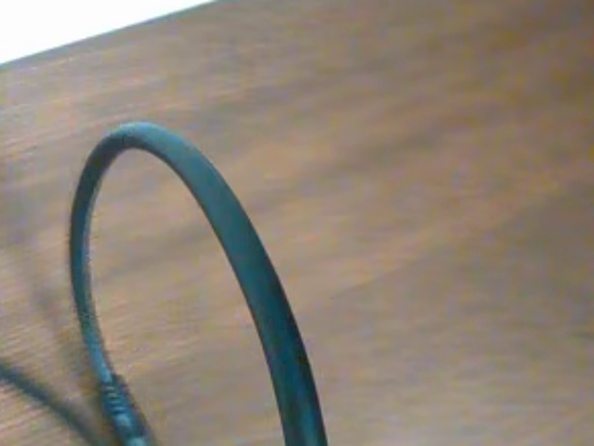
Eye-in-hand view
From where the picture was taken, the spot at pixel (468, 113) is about 30.6 centimeters away.
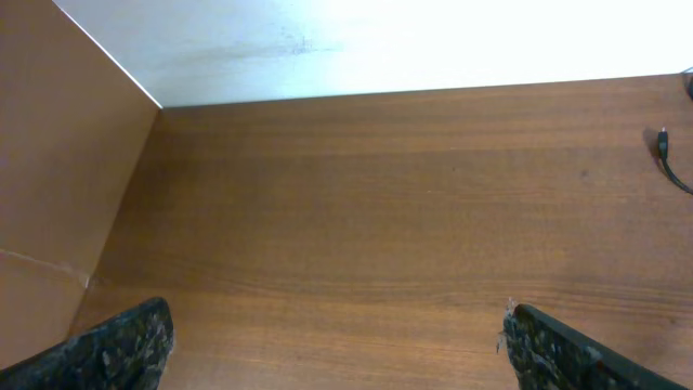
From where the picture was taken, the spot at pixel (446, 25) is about 58.1 centimeters away.
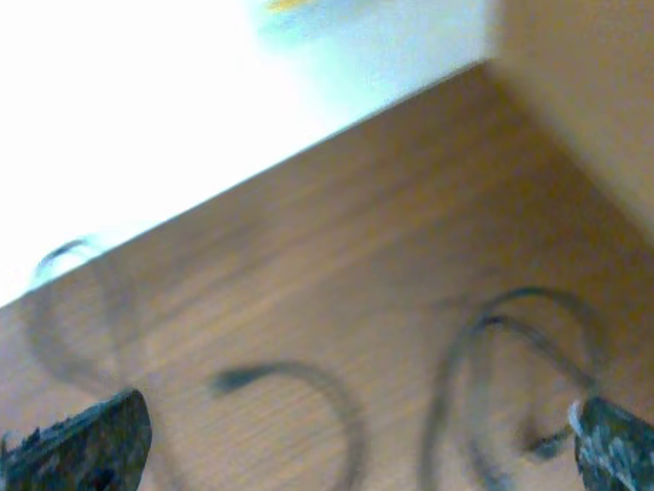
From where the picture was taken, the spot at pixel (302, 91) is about 44.7 centimeters away.
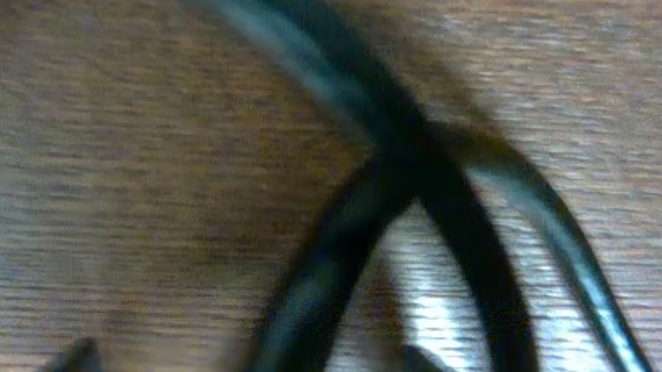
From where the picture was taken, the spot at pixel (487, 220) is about 9.4 centimeters away.
